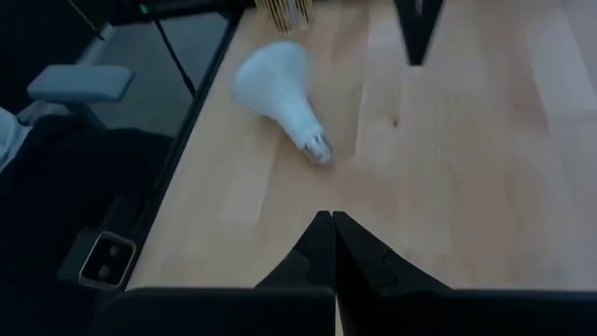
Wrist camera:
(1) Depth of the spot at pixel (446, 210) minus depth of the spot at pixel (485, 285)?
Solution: 3.5 cm
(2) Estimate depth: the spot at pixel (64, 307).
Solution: 28.8 cm
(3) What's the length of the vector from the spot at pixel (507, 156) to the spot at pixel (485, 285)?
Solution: 11.5 cm
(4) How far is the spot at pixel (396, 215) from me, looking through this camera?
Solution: 25.7 cm
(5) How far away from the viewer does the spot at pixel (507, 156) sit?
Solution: 26.2 cm
